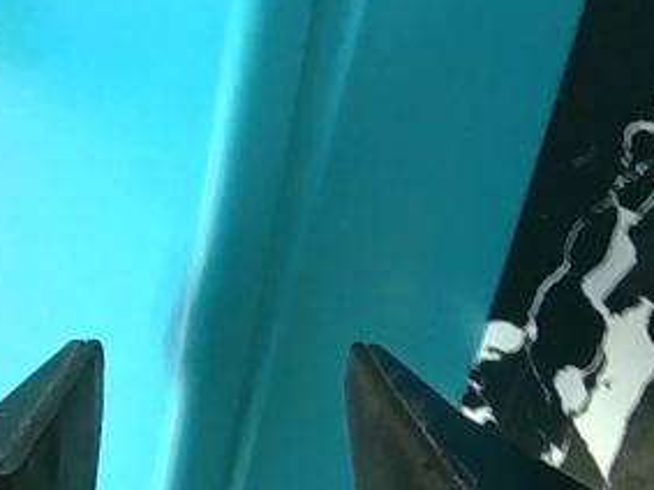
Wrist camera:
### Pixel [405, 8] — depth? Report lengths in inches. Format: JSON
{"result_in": 6}

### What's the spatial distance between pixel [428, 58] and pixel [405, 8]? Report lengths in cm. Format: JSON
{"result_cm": 1}

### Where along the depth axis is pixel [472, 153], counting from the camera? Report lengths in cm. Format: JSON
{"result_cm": 17}

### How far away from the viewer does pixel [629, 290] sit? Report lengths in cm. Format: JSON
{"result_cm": 17}

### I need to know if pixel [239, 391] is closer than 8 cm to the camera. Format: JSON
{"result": false}

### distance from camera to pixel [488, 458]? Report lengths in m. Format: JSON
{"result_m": 0.10}

